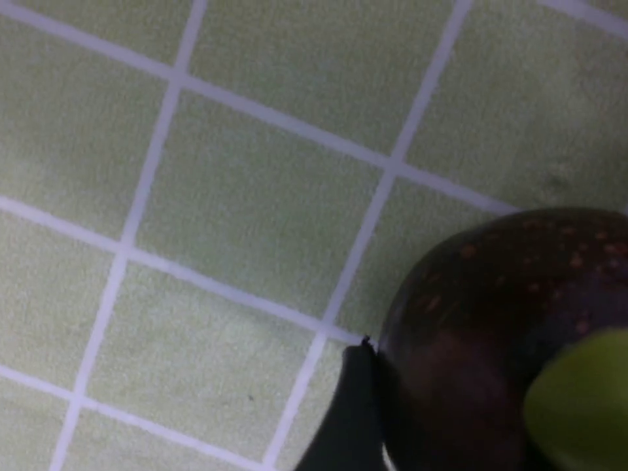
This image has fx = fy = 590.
**Question:** Range to the point at x=85, y=149 (inches)?
**Answer:** 5.1 inches

**Question:** Guess how far the point at x=603, y=315 is from the lens. Answer in inches.
**Answer:** 3.3 inches

**Question:** Could you figure out which of the point at x=494, y=222 and the point at x=130, y=267 is farther away?
**Answer:** The point at x=130, y=267

**Question:** Which lies at the greater depth: the point at x=447, y=418 or the point at x=571, y=44?
**Answer:** The point at x=571, y=44

